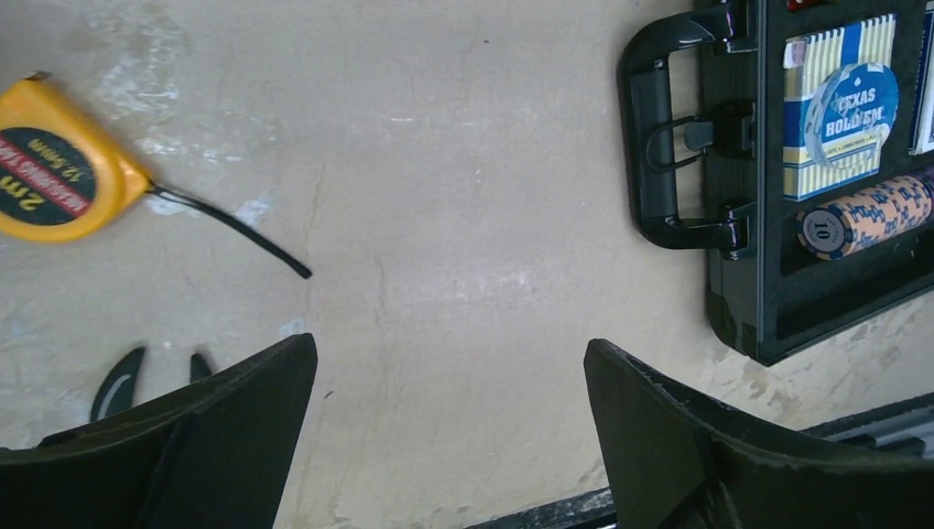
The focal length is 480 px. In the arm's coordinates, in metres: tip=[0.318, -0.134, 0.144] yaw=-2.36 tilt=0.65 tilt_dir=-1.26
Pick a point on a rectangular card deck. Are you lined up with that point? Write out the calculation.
Rectangular card deck: pixel (837, 104)
Spot straight below the gripper: (382, 249)
Gap right in the image ≈ 0.243 m
Gap up in the image ≈ 0.082 m
Image right, in the arm's axes = (cos(yaw), sin(yaw)) = (cos(-2.36), sin(-2.36)) = (-0.710, -0.704)
Image up, in the arm's axes = (-sin(yaw), cos(yaw)) = (0.704, -0.710)
Move = gap right × image right + gap up × image up = 0.243 × (-0.710, -0.704) + 0.082 × (0.704, -0.710) = (-0.115, -0.229) m
New position = tip + move = (0.318, -0.134) + (-0.115, -0.229) = (0.203, -0.363) m
Distance to move = √((-0.115)² + (-0.229)²) = 0.256 m
Lined up (within 0.02 m)? 0.256 ≥ 0.02, so no
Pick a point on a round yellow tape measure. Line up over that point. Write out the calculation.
Round yellow tape measure: pixel (56, 176)
Spot straight below the gripper: (382, 249)
Gap right in the image ≈ -0.137 m
Gap up in the image ≈ 0.046 m
Image right, in the arm's axes = (cos(yaw), sin(yaw)) = (cos(-2.36), sin(-2.36)) = (-0.710, -0.704)
Image up, in the arm's axes = (-sin(yaw), cos(yaw)) = (0.704, -0.710)
Move = gap right × image right + gap up × image up = -0.137 × (-0.710, -0.704) + 0.046 × (0.704, -0.710) = (0.130, 0.064) m
New position = tip + move = (0.318, -0.134) + (0.130, 0.064) = (0.448, -0.070) m
Distance to move = √(0.130² + 0.064²) = 0.145 m
Already lined up (within 0.02 m)? 0.145 ≥ 0.02, so no
